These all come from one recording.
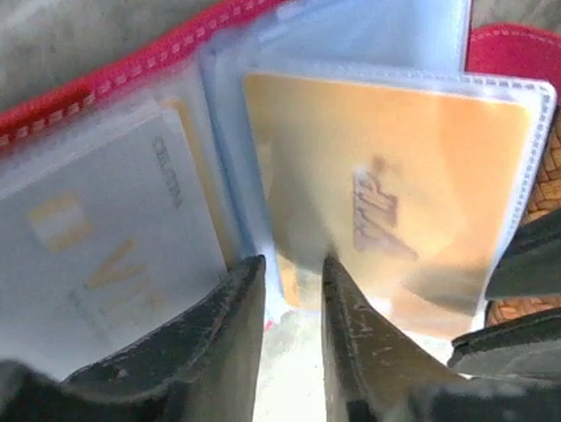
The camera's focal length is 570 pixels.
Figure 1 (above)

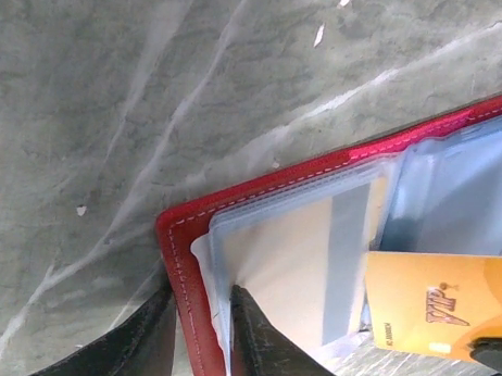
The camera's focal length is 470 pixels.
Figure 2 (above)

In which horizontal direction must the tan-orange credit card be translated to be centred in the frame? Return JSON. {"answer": "left"}
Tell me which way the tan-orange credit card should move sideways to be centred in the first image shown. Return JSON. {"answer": "left"}
